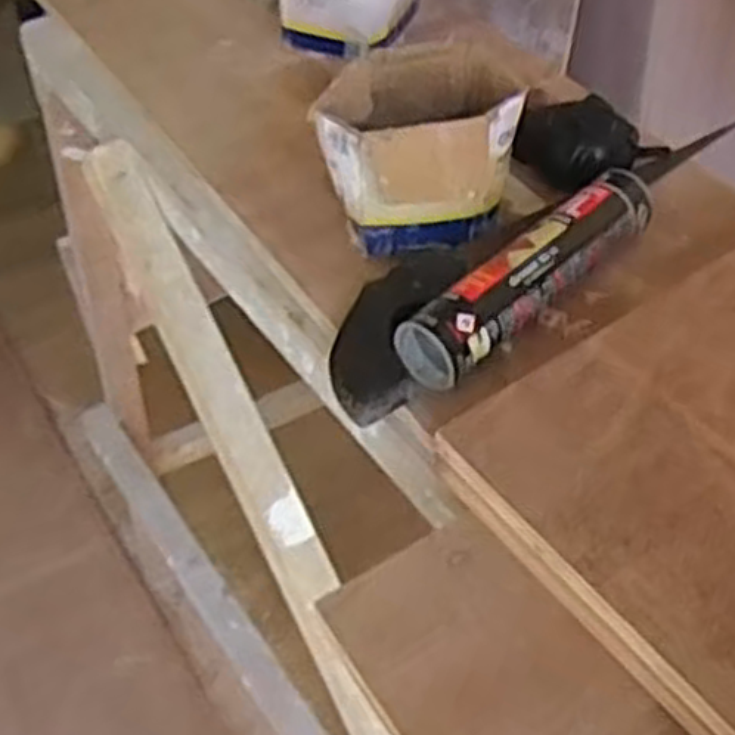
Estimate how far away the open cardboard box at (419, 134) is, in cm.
75.3
